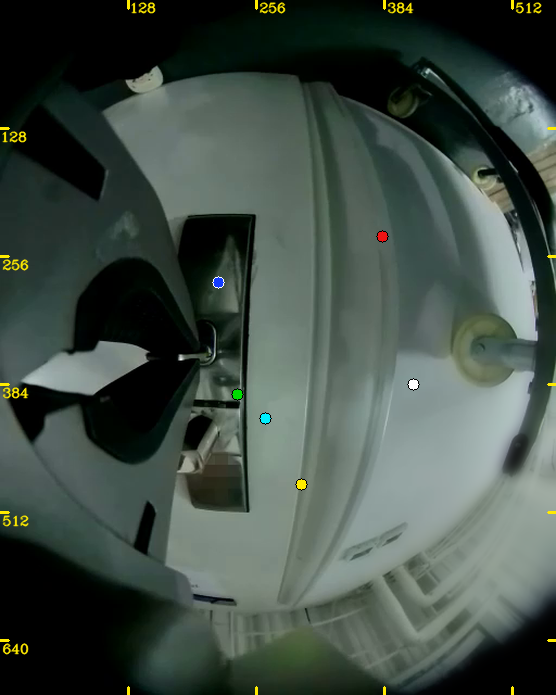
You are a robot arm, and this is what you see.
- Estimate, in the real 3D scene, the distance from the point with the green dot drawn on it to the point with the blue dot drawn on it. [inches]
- roughly 3.7 inches
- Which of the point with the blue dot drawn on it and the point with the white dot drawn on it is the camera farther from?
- the point with the white dot drawn on it
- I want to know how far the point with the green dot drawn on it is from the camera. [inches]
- roughly 5.1 inches
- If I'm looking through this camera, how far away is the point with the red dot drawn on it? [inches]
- roughly 6.5 inches
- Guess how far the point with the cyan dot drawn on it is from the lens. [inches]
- roughly 5.7 inches
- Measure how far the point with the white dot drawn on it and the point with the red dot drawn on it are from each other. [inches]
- roughly 8.4 inches
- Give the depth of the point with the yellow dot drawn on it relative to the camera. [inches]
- roughly 6.4 inches
